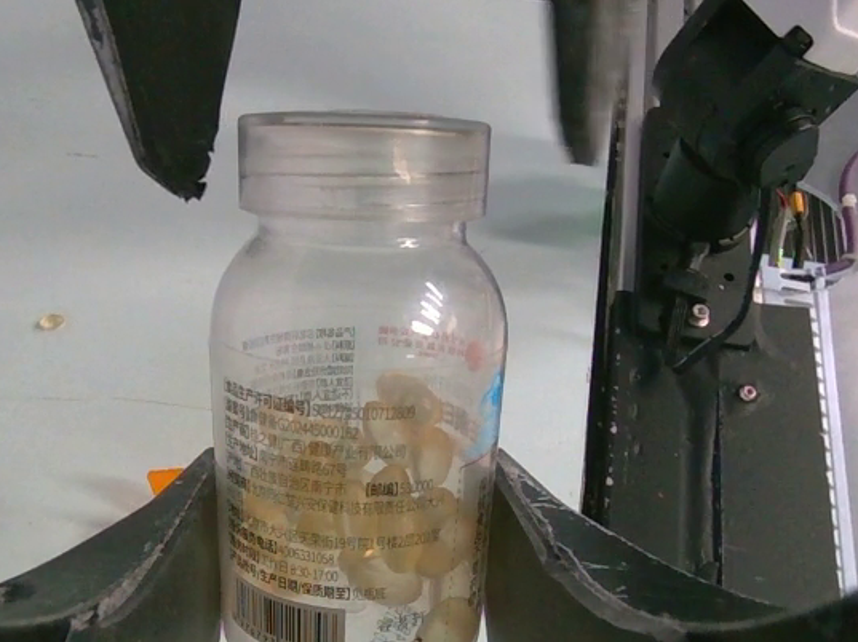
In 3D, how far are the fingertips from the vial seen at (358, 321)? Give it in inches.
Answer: Close to 2.3 in.
